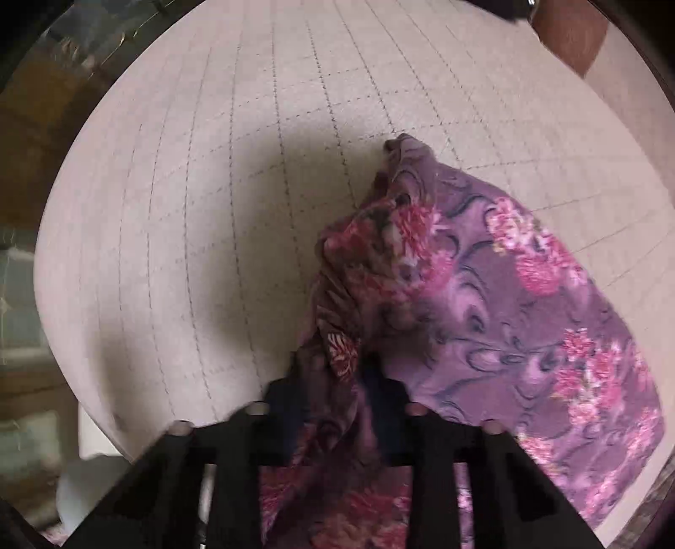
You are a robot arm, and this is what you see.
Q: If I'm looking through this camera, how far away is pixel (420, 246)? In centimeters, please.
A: 9.1 cm
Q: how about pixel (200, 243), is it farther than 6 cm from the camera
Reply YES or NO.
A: YES
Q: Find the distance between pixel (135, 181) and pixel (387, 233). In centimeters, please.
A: 20.7 cm
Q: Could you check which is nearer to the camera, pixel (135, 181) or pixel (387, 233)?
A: pixel (387, 233)
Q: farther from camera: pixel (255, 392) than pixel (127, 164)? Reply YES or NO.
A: NO
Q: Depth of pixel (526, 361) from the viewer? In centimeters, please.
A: 10.5 cm
